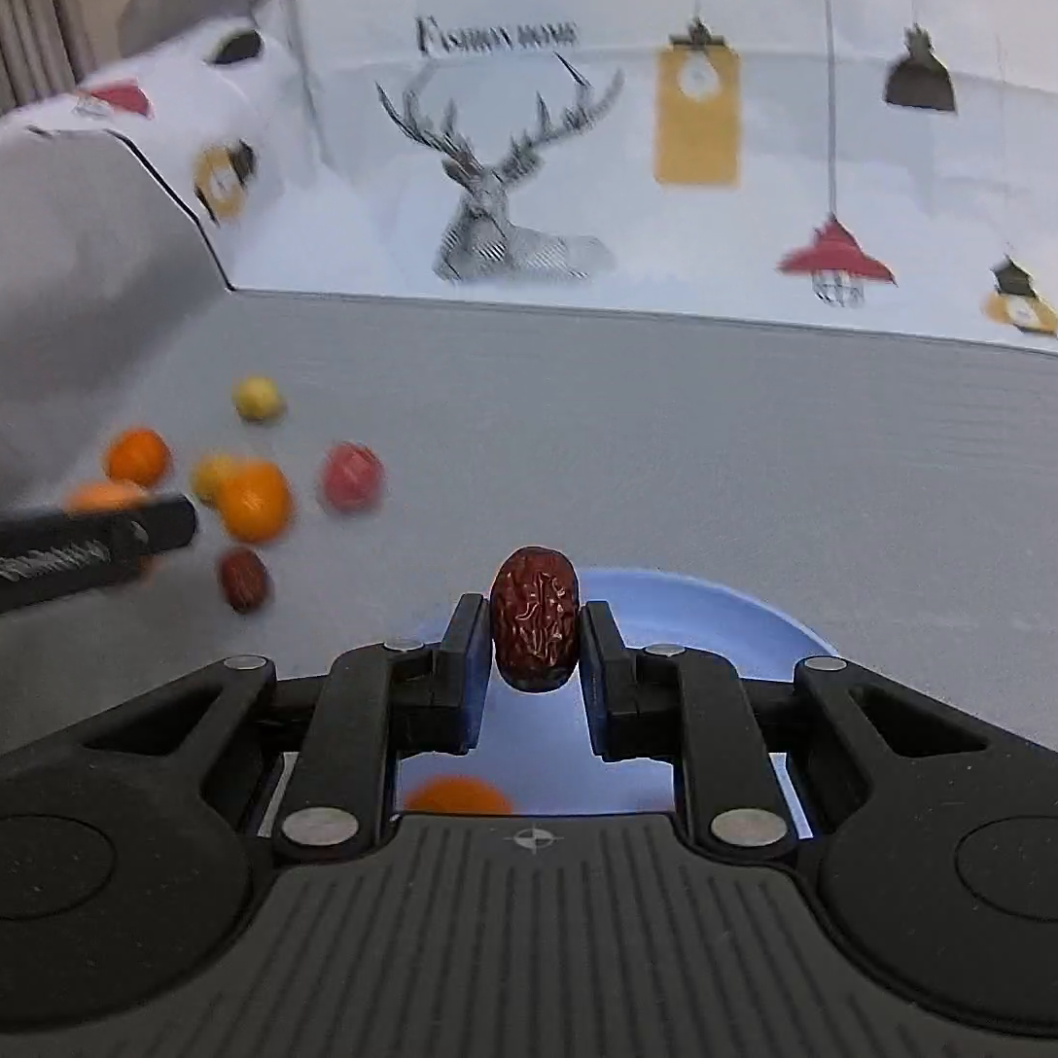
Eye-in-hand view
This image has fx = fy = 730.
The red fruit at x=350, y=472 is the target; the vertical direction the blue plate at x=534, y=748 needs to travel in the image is up.
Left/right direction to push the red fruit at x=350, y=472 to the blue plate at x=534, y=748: right.
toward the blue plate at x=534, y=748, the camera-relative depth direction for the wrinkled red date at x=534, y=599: farther
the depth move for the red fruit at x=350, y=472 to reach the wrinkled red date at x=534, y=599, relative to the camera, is closer
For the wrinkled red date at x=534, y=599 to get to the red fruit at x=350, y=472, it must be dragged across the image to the left.
